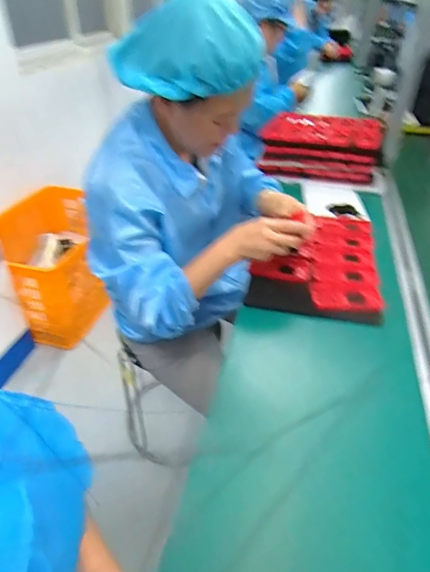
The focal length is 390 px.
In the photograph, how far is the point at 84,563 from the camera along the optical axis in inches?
14.30

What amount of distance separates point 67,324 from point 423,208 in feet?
4.870

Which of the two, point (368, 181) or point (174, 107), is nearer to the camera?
point (174, 107)

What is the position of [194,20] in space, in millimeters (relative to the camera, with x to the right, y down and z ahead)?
(-31, -393, 577)

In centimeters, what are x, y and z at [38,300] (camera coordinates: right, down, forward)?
(-69.2, 5.7, 152.6)

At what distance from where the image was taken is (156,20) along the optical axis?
1.836ft

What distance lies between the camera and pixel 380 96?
1907mm

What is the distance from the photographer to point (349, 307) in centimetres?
71.7

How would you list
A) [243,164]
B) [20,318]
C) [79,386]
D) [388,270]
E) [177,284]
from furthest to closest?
1. [79,386]
2. [20,318]
3. [243,164]
4. [388,270]
5. [177,284]

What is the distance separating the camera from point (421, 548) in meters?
0.462

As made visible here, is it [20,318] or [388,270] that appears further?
[20,318]

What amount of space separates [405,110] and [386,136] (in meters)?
0.089

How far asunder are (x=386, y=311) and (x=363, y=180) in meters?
0.601

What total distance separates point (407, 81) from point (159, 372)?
116.7cm

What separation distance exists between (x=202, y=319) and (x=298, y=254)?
0.274 m

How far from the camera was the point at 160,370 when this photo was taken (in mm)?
896

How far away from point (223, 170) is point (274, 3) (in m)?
1.094

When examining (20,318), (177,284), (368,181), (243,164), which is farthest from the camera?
(20,318)

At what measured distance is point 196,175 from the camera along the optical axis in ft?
2.555

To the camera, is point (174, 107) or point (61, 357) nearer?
point (174, 107)

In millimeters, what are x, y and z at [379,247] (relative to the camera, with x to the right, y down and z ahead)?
(373, -88, 886)

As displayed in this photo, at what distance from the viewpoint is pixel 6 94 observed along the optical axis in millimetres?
750

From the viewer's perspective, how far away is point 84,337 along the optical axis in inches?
66.70
